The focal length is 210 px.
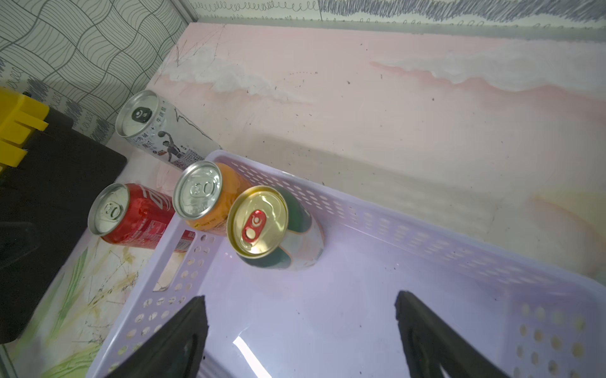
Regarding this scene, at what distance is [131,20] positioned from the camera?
490 millimetres

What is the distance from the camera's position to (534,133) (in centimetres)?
23.7

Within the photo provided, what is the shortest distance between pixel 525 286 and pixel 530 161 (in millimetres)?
138

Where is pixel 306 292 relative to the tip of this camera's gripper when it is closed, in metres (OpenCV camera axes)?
(0.007, 0.066, 0.151)

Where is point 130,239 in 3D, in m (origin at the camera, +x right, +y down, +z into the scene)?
(-0.183, 0.056, 0.228)

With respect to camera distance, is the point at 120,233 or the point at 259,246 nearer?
the point at 259,246

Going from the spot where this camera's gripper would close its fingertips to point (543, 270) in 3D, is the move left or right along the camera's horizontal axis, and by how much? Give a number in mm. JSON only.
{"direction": "right", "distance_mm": 155}

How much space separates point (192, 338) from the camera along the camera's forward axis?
8.3cm

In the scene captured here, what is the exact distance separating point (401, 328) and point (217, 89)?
1.506 ft

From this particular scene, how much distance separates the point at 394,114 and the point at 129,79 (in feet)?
2.010

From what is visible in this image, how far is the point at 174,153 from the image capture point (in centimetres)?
23.9

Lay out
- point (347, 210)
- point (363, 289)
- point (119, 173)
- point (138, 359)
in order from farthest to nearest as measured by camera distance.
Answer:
1. point (119, 173)
2. point (363, 289)
3. point (347, 210)
4. point (138, 359)

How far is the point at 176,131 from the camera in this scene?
229mm

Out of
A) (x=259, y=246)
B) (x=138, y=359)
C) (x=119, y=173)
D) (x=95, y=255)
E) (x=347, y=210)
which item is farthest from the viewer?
(x=119, y=173)

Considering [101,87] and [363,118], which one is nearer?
[363,118]

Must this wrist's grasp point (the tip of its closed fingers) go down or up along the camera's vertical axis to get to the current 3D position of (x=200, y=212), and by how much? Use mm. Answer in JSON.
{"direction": "up", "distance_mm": 28}

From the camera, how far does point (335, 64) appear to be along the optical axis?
0.358m

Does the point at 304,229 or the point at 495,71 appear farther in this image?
the point at 495,71

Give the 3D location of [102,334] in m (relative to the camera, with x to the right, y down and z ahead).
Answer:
(-0.288, 0.204, 0.308)

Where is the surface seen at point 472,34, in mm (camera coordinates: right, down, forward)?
(254, -206, 312)

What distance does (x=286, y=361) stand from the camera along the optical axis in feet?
0.748

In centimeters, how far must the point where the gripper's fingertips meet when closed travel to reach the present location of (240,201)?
10.7

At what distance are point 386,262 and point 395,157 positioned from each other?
123 millimetres

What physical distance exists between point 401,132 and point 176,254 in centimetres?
36.2

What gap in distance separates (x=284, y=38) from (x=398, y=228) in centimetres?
40.2

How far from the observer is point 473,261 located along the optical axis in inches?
6.89

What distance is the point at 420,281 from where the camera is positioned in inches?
8.60
